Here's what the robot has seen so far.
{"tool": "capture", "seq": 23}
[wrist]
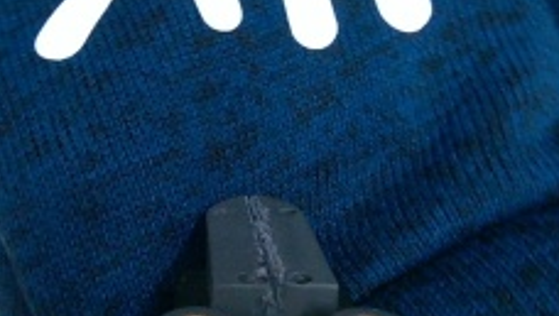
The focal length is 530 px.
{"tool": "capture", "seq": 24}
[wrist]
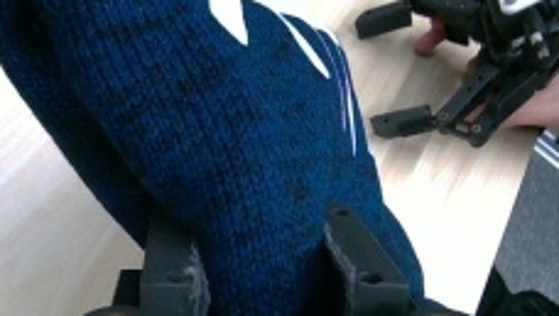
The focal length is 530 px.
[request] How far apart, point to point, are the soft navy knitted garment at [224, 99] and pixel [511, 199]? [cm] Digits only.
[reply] 39.0
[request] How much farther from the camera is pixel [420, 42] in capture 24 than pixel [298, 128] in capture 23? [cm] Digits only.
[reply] 34.7
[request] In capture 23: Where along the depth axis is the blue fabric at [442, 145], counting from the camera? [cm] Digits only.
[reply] 10.9
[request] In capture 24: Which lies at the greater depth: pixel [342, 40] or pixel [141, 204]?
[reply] pixel [342, 40]
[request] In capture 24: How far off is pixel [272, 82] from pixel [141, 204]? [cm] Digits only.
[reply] 3.5
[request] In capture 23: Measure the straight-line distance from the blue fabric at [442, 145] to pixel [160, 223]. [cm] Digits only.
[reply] 5.6
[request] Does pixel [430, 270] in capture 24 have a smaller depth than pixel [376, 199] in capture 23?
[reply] no
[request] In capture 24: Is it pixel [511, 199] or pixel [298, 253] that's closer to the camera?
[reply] pixel [298, 253]
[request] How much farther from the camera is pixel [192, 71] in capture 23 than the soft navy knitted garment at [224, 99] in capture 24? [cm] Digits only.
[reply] 2.4
